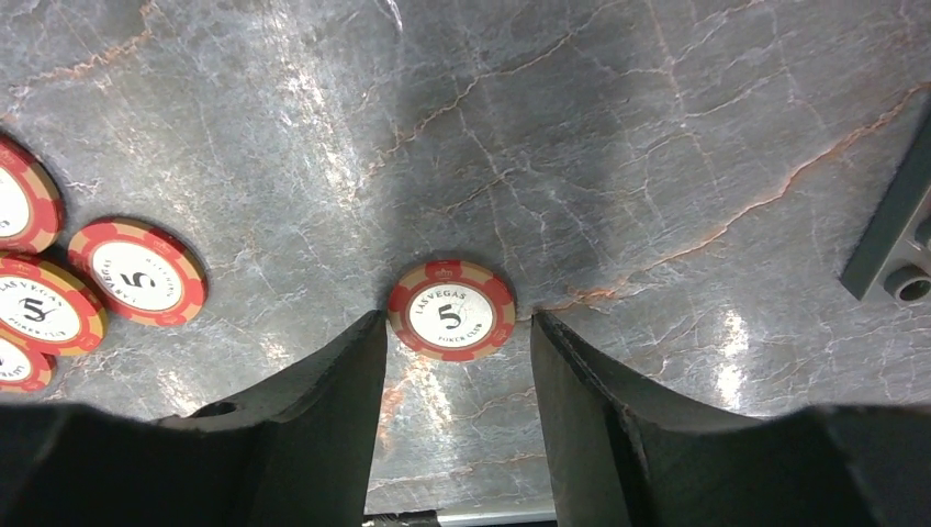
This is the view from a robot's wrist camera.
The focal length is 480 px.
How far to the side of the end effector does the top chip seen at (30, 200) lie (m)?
Probably 0.117 m left.
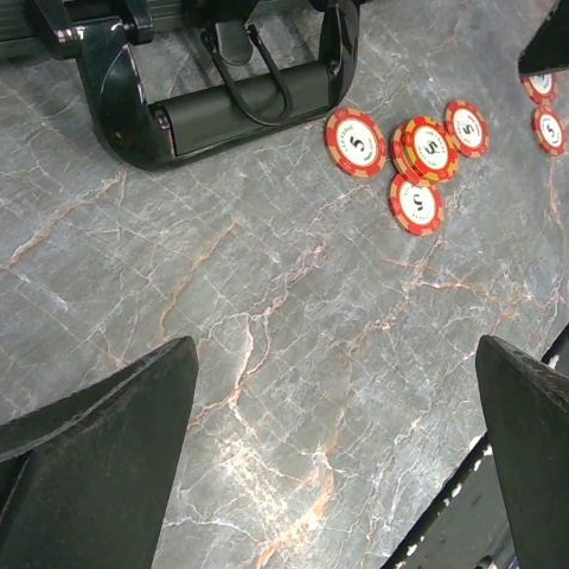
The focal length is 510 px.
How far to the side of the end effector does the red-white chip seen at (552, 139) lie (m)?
Probably 0.165 m right.
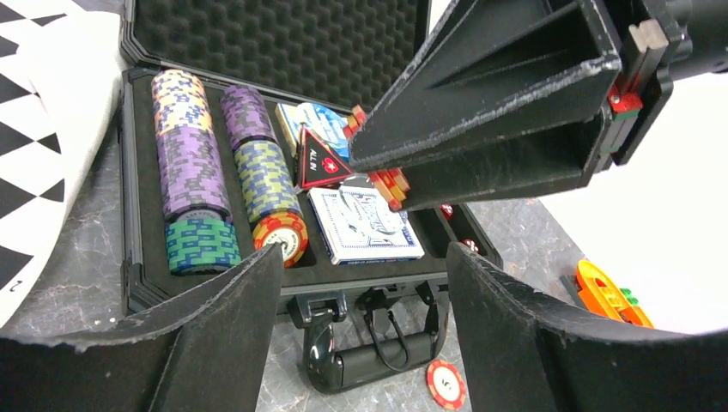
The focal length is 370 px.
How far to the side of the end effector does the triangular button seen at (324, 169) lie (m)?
Probably 0.035 m left.
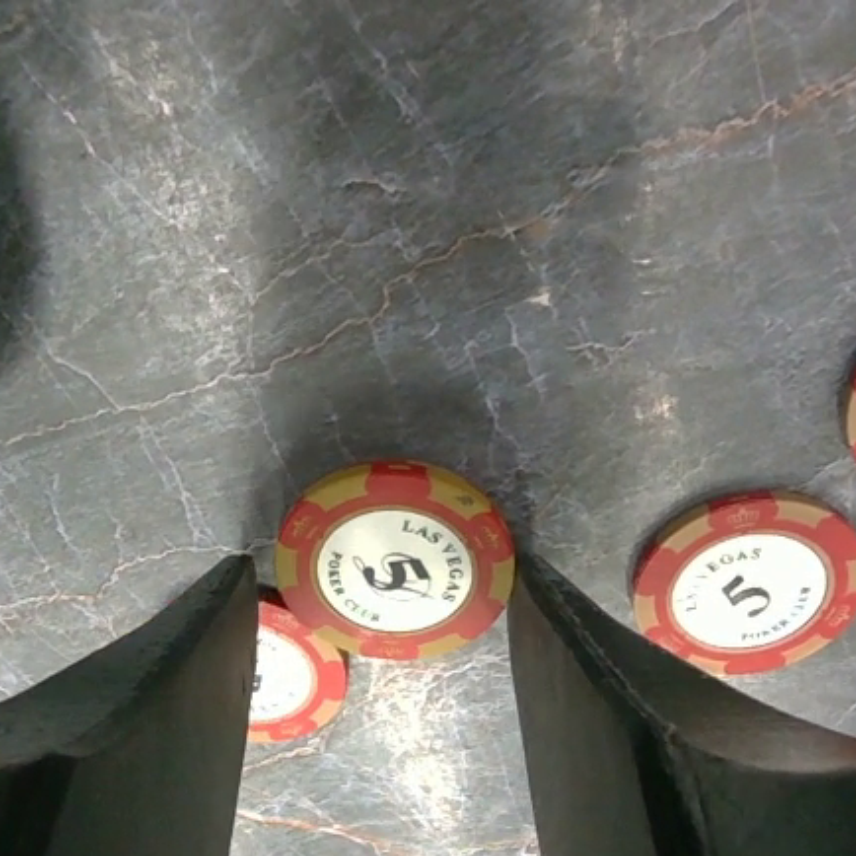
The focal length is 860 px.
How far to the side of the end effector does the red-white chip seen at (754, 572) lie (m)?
Probably 0.064 m right.
